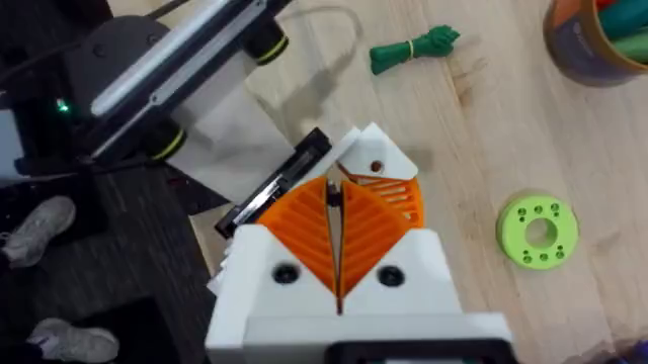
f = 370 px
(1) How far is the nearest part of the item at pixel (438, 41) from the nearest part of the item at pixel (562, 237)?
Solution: 18.5 centimetres
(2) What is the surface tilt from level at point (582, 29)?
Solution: 84 deg
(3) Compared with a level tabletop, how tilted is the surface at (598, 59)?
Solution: 85 deg
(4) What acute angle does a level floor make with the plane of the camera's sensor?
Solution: 6 deg
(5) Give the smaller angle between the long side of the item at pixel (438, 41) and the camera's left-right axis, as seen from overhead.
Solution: 15 deg
